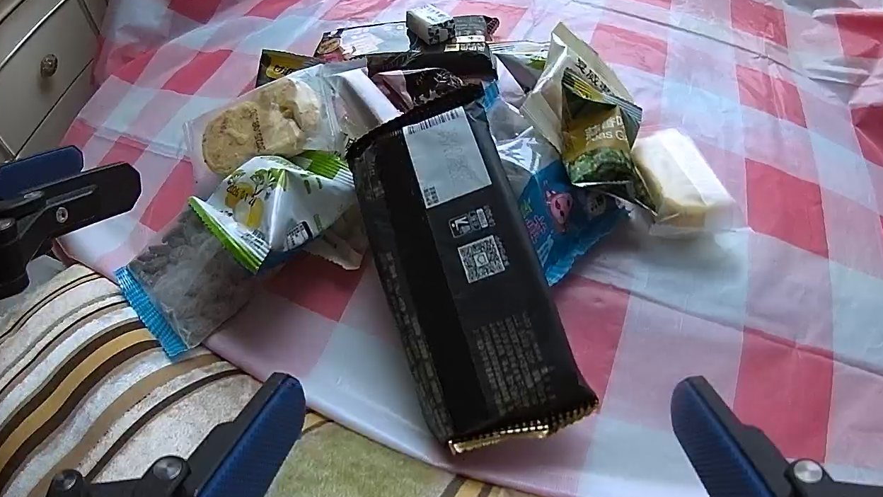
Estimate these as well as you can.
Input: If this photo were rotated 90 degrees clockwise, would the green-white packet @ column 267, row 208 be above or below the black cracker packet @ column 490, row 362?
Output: Above
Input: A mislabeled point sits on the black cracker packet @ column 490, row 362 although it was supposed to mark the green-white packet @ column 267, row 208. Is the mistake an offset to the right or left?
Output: Right
